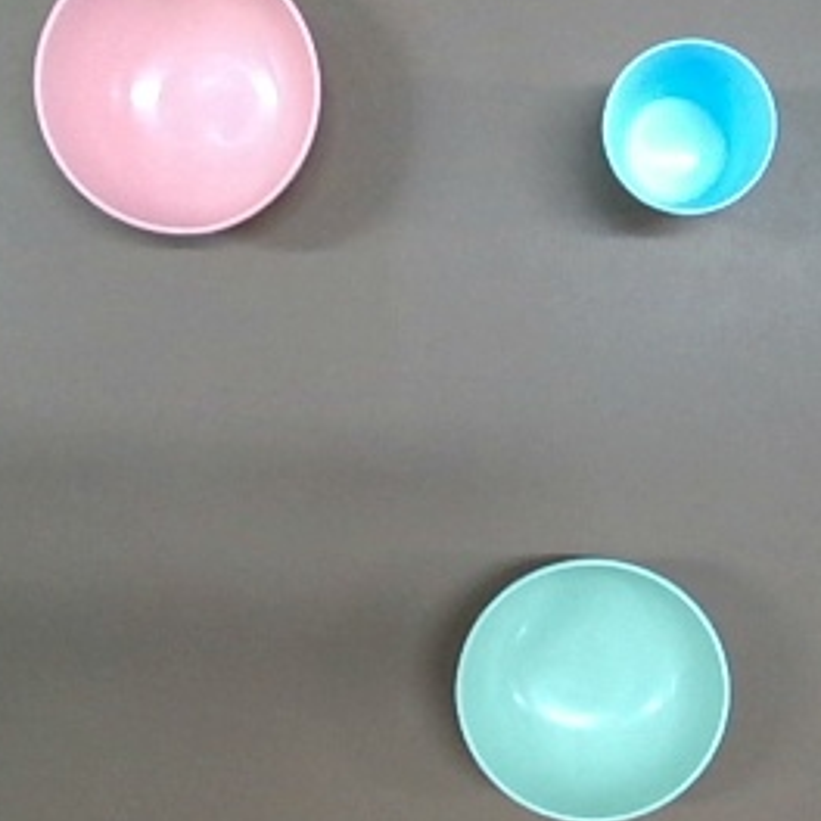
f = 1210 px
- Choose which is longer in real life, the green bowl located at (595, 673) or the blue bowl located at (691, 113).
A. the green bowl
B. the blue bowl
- A. the green bowl
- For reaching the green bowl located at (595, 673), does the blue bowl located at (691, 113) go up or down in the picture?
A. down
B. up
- A. down
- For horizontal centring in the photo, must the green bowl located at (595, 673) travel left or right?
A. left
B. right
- A. left
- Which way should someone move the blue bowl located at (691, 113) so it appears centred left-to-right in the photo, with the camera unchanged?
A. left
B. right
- A. left
